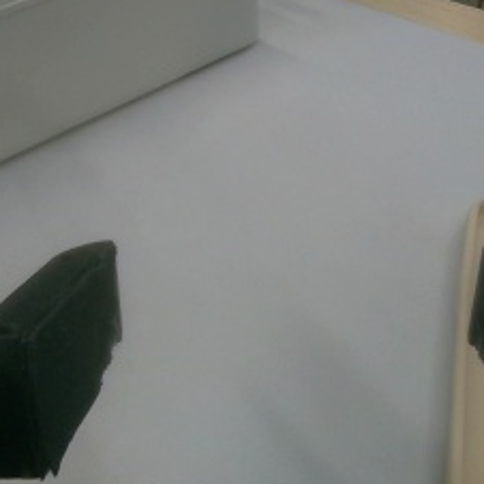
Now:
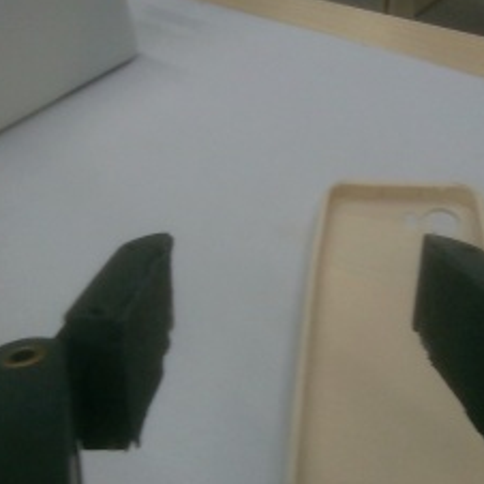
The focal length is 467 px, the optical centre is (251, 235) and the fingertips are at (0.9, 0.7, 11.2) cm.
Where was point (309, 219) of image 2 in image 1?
[452, 232]
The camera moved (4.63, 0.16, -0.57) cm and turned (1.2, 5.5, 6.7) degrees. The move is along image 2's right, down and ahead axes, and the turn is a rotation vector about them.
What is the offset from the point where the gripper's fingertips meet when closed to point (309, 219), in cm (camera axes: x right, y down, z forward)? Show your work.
In image 1: (452, 232)
Lens distortion: small
Without the rotation = (452, 232) rotated by (-1.2, -5.5, -6.7) degrees = (400, 222)
Disparity in x = 400 - 309 = 91 px
Pixels from centre = 400 - 251 = 149 px
Depth = (focal length * move right - pixels from centre * move ahead) / disparity = (467 * 4.63 - 149 * (-0.57)) / 91 = (2162.21 - (-84.93)) / 91 = 2247.14 / 91 = 24.7 cm
Right of the camera = (x - centre x) * depth / focal length = (309 - 251) * 24.7 / 467 = 3.1 cm
Down from the camera = (y - centre y) * depth / focal length = (219 - 235) * 24.7 / 467 = -0.8 cm
Offset = (right, down, depth) - fingertips = (3.1, -0.8, 24.7) - (0.9, 0.7, 11.2) = (2.2, -1.5, 13.5) cm
Between the fingers? no
